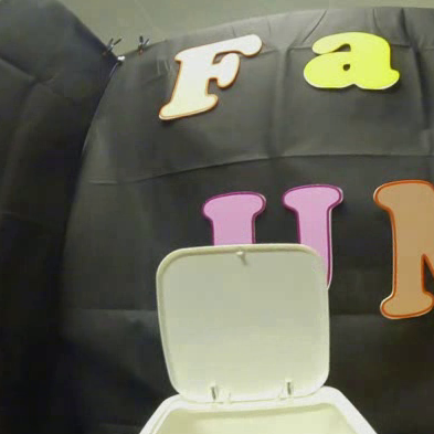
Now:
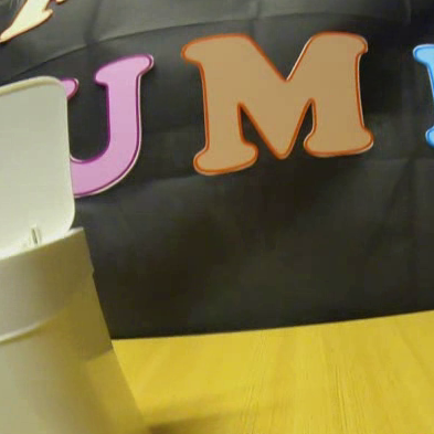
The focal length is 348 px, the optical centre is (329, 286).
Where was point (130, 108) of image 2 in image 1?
[322, 243]
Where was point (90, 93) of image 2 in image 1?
[277, 214]
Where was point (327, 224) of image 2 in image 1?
out of view
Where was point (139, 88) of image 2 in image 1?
[330, 223]
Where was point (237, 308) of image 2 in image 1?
[397, 426]
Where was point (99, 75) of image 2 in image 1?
[288, 199]
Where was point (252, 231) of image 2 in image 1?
[423, 364]
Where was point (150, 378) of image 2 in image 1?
out of view
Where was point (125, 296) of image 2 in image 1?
hidden
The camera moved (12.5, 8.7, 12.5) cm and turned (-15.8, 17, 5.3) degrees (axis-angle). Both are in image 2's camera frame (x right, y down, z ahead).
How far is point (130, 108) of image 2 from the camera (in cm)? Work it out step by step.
Match in image 1: (322, 243)
Lens distortion: too large to triangulate
Depth by eye ≈ 47.7 cm
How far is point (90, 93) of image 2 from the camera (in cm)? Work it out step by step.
Match in image 1: (277, 214)
Lens distortion: too large to triangulate
Depth by eye ≈ 44.6 cm
